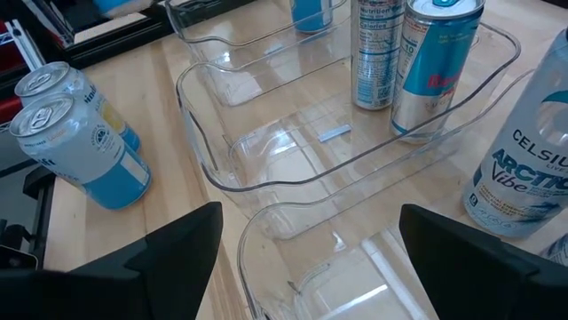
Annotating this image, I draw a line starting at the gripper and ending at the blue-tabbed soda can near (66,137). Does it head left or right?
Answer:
left
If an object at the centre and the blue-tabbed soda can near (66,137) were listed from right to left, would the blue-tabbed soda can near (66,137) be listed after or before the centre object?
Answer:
after
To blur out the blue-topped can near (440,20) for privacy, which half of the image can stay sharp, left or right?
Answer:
left
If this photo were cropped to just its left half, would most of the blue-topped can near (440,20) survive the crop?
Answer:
no
